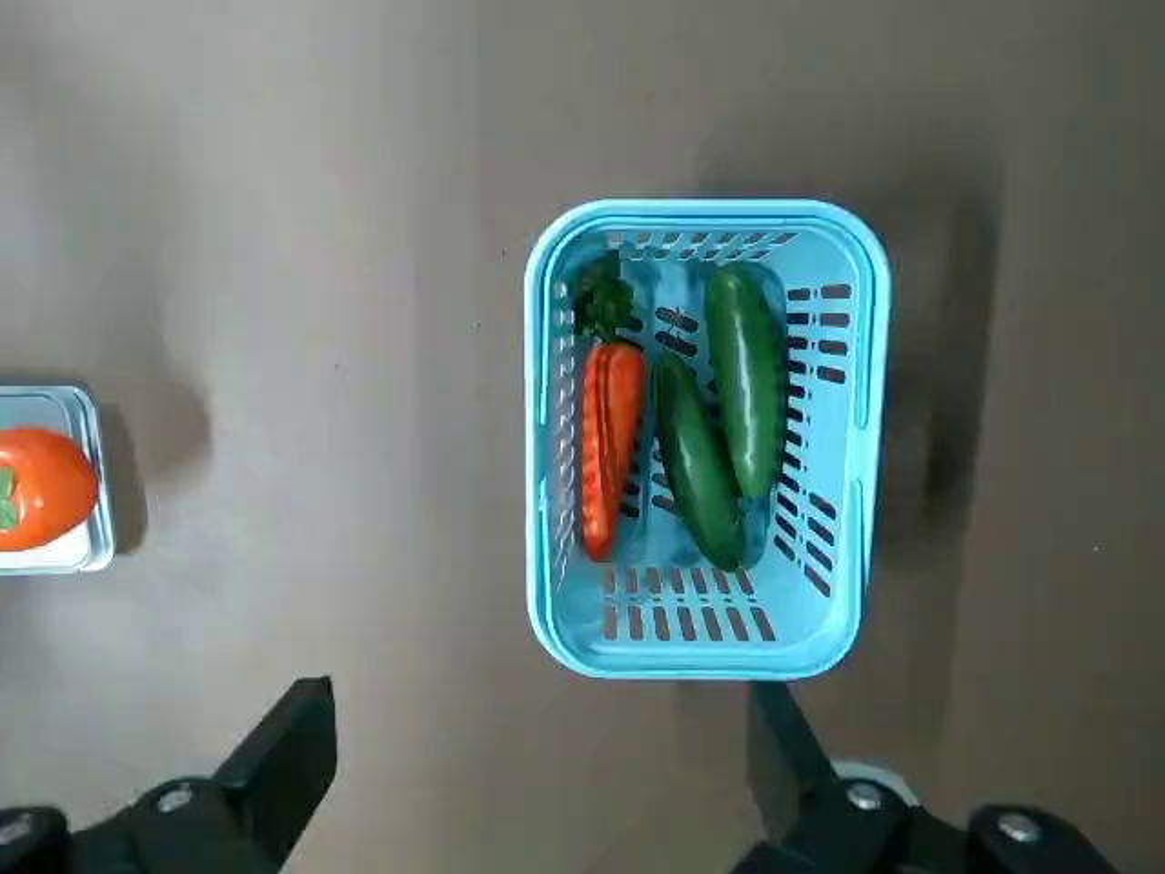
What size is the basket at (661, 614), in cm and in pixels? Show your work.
Real size ≈ 27.1 cm
Edges: (703, 677), (708, 200)
Size in the image = √((708 − 703)² + (677 − 200)²) = 477 px
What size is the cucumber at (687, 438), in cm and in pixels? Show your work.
Real size ≈ 16.4 cm
Edges: (660, 357), (731, 569)
Size in the image = √((731 − 660)² + (569 − 357)²) = 224 px
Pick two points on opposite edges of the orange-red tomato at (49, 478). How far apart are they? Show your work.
Real size ≈ 7.6 cm
Edges: (49, 430), (49, 541)
Size in the image = 541 − 430 = 111 px
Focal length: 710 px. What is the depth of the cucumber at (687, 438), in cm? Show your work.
Depth = focal length × real size / size in the image = 710 × 16.4 / 224 = 52.0 cm
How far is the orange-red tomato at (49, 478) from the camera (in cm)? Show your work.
Depth = focal length × real size / size in the image = 710 × 7.6 / 111 = 48.6 cm
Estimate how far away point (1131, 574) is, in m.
0.562
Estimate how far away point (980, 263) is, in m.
0.519
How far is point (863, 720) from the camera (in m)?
0.590
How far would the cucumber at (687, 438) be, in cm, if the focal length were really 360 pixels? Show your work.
Depth = focal length × real size / size in the image = 360 × 16.4 / 224 = 26.4 cm
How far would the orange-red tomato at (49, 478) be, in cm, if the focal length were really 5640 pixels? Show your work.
Depth = focal length × real size / size in the image = 5640 × 7.6 / 111 = 386.2 cm
